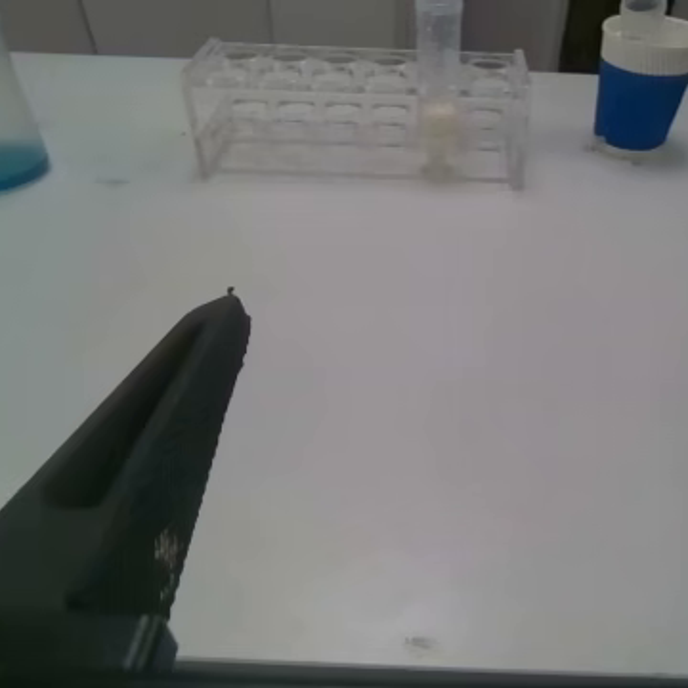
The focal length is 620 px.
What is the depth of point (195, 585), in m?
0.230
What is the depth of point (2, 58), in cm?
40.0
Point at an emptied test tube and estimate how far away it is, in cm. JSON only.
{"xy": [438, 142], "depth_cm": 44.6}
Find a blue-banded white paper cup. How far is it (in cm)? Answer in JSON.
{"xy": [650, 64], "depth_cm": 44.3}
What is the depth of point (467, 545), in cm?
24.5
